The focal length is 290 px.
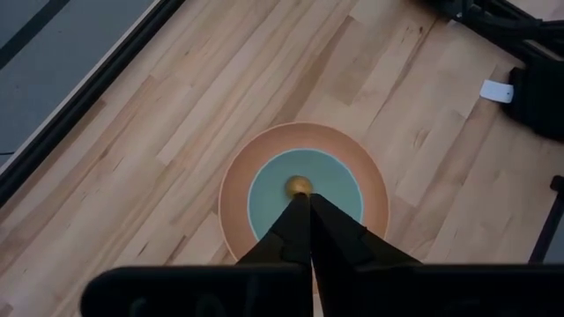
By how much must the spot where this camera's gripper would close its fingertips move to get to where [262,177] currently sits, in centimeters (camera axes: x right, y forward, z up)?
(-3.9, 26.9, -0.2)

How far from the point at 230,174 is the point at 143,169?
5.42 inches

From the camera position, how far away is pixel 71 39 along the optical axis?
54.32 inches

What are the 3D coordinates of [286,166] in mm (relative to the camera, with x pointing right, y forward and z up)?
(4, 398, -8)

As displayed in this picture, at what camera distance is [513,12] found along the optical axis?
0.530 metres

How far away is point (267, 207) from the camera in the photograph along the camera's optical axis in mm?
399

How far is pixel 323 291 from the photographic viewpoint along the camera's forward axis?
83 mm

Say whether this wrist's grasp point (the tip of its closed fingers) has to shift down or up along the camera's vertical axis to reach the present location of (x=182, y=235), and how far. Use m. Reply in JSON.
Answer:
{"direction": "down", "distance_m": 0.092}

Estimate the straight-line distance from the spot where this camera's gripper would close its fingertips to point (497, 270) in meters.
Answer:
0.077

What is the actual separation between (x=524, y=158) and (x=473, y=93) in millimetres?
144

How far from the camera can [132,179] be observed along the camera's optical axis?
0.434m

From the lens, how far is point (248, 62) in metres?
0.487

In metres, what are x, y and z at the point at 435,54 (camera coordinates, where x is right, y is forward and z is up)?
(0.279, 0.521, 0.198)

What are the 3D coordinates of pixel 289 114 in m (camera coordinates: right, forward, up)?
(0.009, 0.476, 0.079)

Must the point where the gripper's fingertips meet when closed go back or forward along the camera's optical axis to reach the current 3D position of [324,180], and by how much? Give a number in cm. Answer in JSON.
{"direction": "forward", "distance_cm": 30.2}

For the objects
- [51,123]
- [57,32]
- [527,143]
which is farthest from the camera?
[57,32]

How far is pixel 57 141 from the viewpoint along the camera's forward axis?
433mm

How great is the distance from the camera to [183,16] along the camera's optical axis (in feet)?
1.614

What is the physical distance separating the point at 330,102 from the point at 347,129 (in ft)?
0.180

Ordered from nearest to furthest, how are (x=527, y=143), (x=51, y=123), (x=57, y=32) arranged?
(x=51, y=123), (x=527, y=143), (x=57, y=32)

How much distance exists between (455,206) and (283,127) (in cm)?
31.4

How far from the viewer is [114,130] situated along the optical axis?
445 mm

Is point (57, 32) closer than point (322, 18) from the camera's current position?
No

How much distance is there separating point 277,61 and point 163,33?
7.86 inches

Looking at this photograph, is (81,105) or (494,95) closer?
(81,105)

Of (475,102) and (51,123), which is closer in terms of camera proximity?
(51,123)

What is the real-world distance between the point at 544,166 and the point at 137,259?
2.269ft
